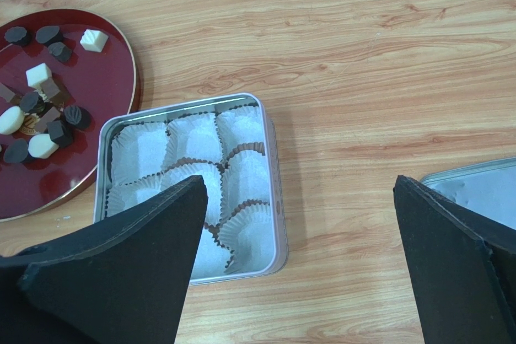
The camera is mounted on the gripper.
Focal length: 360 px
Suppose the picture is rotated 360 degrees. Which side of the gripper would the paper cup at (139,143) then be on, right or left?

left

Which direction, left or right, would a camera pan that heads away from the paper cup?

right

